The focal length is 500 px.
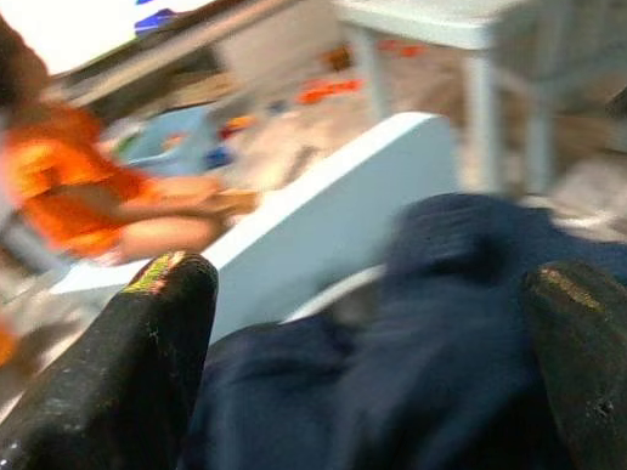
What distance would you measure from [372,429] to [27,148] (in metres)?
0.980

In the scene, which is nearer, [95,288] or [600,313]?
[600,313]

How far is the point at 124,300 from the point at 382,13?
3.971 feet

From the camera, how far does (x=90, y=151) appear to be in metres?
1.018

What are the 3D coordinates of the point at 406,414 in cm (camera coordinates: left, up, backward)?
(-2.3, -4.5, -12.1)

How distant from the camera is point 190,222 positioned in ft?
3.436

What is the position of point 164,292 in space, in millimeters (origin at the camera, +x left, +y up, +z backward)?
(24, -9, -81)

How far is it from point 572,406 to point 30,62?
1059 mm

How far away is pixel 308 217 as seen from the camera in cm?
36.9

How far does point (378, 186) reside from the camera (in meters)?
0.395

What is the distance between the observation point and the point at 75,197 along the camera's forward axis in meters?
0.966

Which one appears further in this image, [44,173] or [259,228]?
[44,173]

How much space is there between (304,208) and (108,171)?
80.2 centimetres

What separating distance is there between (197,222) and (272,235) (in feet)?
2.389

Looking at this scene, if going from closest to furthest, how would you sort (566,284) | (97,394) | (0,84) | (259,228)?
(97,394) → (566,284) → (259,228) → (0,84)

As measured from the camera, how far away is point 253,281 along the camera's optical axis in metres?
0.358

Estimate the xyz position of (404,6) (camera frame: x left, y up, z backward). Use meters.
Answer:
(-0.204, 0.512, -1.112)

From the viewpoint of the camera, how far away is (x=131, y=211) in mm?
1027

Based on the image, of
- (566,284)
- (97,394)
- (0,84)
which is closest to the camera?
(97,394)

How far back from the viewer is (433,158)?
0.418 m

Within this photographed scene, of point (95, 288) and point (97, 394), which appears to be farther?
point (95, 288)

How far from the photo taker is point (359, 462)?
12.6 centimetres

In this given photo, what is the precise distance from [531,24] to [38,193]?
99.9 centimetres
